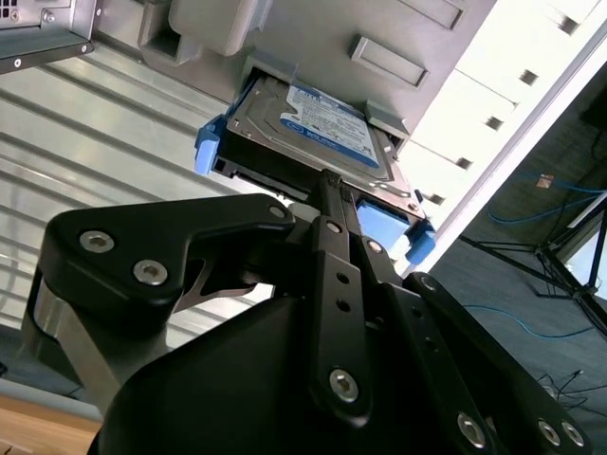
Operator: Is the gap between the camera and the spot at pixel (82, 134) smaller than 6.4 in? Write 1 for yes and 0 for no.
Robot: 0
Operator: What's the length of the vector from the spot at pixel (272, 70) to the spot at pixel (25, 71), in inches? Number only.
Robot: 8
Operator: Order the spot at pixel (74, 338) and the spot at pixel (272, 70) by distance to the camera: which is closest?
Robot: spot at pixel (74, 338)
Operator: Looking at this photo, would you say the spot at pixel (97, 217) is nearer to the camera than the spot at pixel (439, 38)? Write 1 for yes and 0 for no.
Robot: 1
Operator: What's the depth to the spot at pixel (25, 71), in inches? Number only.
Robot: 12
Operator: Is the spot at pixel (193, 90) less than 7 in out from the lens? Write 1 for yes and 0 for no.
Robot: 0
